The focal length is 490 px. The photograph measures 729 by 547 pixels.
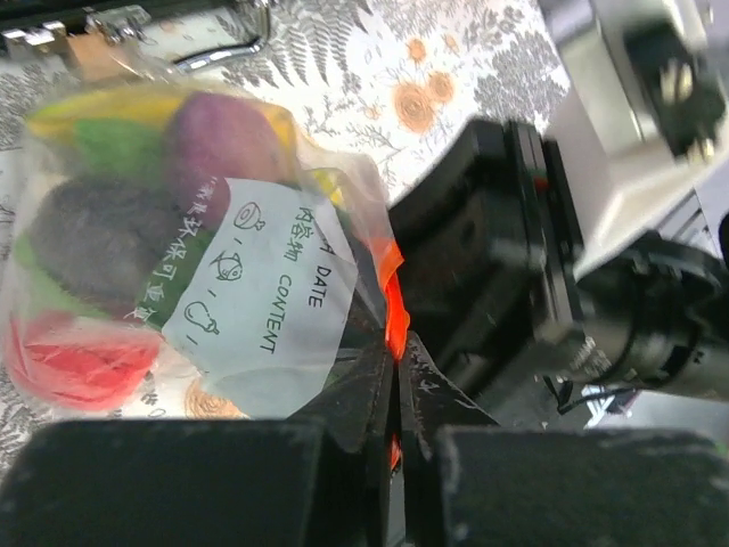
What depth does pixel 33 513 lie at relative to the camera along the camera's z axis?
0.03 meters

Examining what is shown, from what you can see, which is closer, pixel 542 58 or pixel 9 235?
pixel 9 235

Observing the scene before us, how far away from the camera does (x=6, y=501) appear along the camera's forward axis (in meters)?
0.03

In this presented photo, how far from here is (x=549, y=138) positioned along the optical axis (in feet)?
0.50

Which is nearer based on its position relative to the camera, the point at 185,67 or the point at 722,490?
the point at 722,490

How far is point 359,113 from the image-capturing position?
15.93 inches

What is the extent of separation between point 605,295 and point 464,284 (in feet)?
0.18

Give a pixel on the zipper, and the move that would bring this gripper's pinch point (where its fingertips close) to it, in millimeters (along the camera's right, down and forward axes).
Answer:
(394, 313), offset (-1, -9, -11)

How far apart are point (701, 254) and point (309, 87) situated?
305 mm

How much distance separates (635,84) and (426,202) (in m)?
0.07

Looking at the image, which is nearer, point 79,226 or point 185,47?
point 79,226

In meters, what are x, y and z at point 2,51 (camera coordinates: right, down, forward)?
(-0.200, -0.123, 0.288)

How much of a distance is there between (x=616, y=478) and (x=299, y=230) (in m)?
0.14

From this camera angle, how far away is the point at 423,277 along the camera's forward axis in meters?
0.15

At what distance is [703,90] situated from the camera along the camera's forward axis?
0.293 ft

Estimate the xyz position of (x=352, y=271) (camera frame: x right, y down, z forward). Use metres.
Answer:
(-0.003, -0.001, 0.153)

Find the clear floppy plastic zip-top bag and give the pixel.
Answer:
(260,285)

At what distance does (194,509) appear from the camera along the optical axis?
0.03 m

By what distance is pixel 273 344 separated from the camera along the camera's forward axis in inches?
6.06
